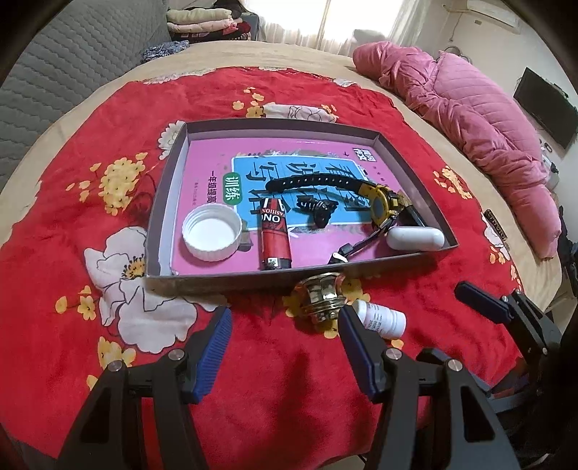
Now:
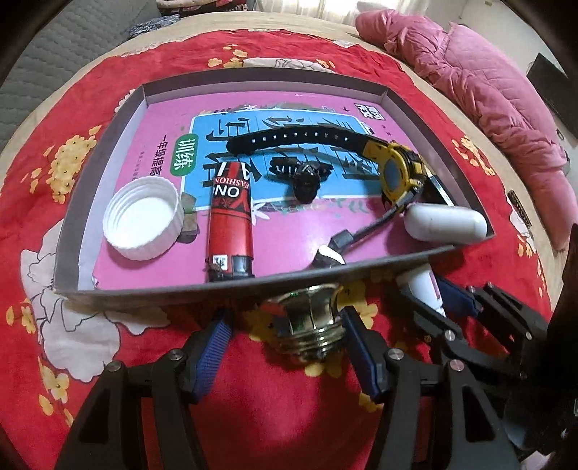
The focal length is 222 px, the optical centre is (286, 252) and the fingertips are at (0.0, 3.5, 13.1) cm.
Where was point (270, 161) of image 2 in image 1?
[296, 198]
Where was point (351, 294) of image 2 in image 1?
[352, 286]
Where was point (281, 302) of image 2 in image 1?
[304, 283]
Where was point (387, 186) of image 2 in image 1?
[375, 215]
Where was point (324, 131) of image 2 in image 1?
[332, 177]
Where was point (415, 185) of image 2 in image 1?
[393, 214]
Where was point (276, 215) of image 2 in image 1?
[303, 235]
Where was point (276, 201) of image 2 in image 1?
[302, 226]
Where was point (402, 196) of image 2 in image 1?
[384, 221]
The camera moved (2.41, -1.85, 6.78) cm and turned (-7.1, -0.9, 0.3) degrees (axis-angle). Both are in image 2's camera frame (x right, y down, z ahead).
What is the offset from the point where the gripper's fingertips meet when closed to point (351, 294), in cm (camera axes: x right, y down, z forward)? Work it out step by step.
Same point in image 1: (352, 286)
Lens distortion: small
With the camera's turn undone = (352, 286) rotated by (7.1, 0.9, -0.3) degrees = (355, 258)
Parallax in y = 258 − 294 = -36 px
Pixels from centre = 258 − 252 = 6 px
Depth = (focal length × move down − pixels from centre × move ahead) ÷ parallax = (222 × (-1.85) − 6 × 6.78) ÷ (-36) = (-410.7 − 40.68) ÷ (-36) = -451.38 ÷ (-36) = 12.5 cm
Right of the camera ≈ 3.8 cm
Down from the camera ≈ 2.5 cm
Offset = (right, down, depth) − fingertips = (3.8, 2.5, 12.5) − (0.0, 3.5, 13.1) = (3.8, -1.0, -0.6) cm
Between the fingers? maybe
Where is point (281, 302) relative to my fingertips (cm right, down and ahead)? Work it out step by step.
Same point in image 1: (304, 283)
Lens distortion: small
With the camera's turn undone = (304, 283) rotated by (7.1, 0.9, -0.3) degrees = (307, 255)
Parallax in y = 255 − 302 = -47 px
Pixels from centre = 255 − 252 = 3 px
Depth = (focal length × move down − pixels from centre × move ahead) ÷ parallax = (222 × (-1.85) − 3 × 6.78) ÷ (-47) = (-410.7 − 20.34) ÷ (-47) = -431.04 ÷ (-47) = 9.2 cm
Right of the camera = (x − centre x) × depth ÷ focal length = (281 − 286) × 9.2 ÷ 222 = -0.2 cm
Down from the camera = (y − centre y) × depth ÷ focal length = (302 − 252) × 9.2 ÷ 222 = 2.1 cm
Offset = (right, down, depth) − fingertips = (-0.2, 2.1, 9.2) − (0.0, 3.5, 13.1) = (-0.2, -1.4, -3.9) cm
Between the fingers? no
